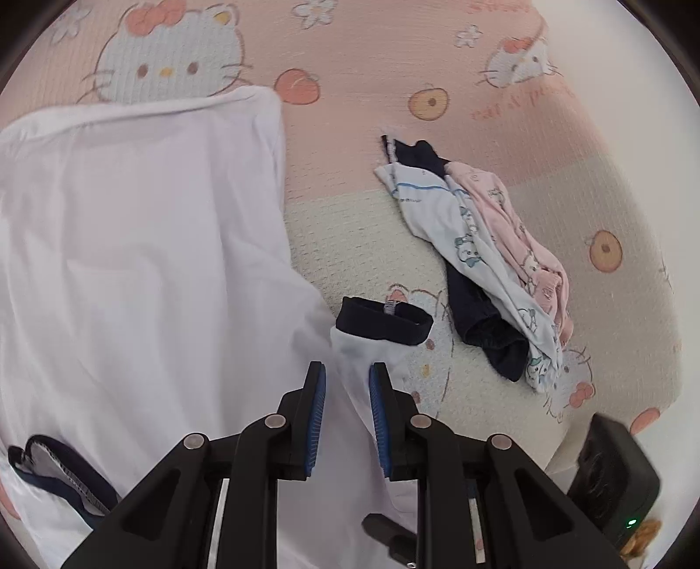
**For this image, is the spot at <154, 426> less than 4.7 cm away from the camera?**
no

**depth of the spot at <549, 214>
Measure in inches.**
about 12.3 in

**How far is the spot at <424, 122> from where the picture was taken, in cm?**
about 37.0 cm

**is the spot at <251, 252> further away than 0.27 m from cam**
no

